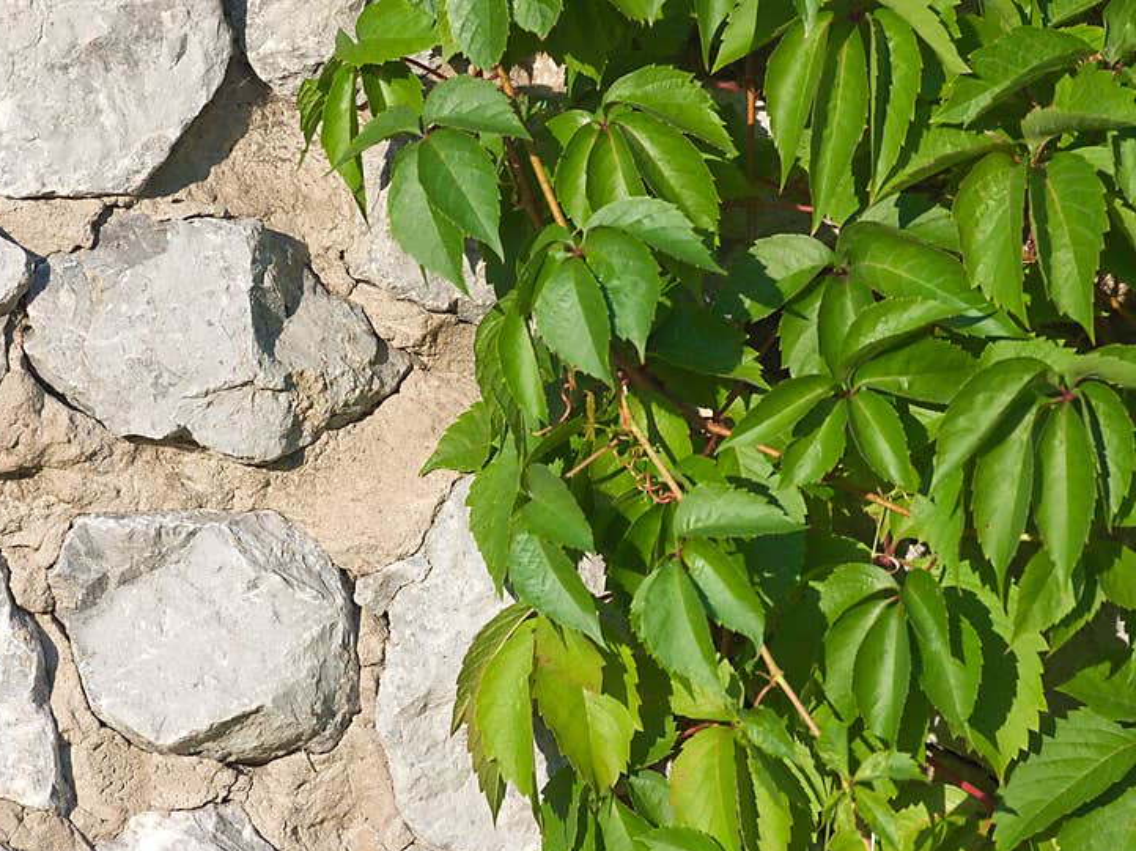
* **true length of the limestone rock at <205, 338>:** 178 millimeters.
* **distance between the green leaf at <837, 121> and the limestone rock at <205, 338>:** 308 millimeters.
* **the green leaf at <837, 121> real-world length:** 88 millimeters.
